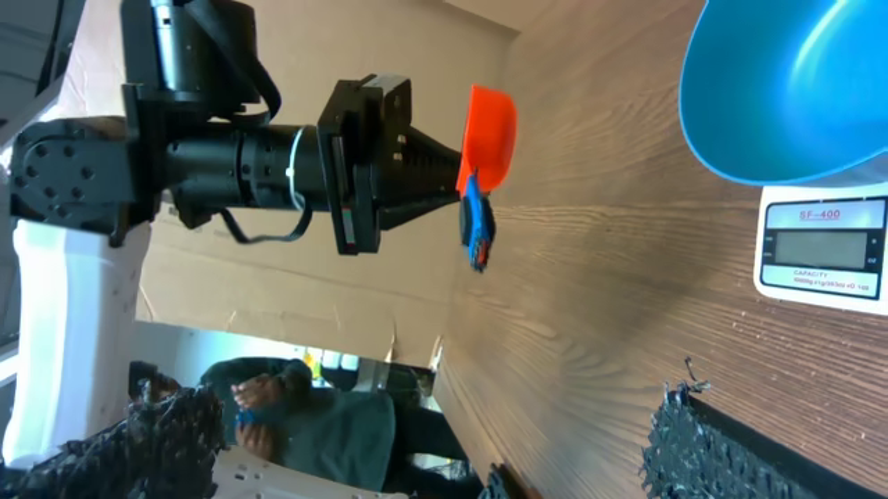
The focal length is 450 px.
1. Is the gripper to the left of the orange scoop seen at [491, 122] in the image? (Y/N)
Y
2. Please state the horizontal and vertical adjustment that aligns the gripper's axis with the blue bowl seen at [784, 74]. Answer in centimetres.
Move the gripper 21.6 cm right and 5.4 cm up.
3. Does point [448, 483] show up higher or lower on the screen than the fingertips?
In the picture, point [448, 483] appears lower than the fingertips.
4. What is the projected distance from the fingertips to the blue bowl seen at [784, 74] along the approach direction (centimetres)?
That'd be 23.2 cm.
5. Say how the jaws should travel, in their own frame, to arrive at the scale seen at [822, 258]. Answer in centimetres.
The TCP reaches the scale seen at [822, 258] after a tool-frame translation of 22.6 cm right, 4.5 cm down and 16.9 cm forward.
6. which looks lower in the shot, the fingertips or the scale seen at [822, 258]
In the shot, the fingertips appear lower than the scale seen at [822, 258].
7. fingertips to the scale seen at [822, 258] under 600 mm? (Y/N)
Y
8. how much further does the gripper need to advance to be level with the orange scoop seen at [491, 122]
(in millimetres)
I'd say 184 mm.
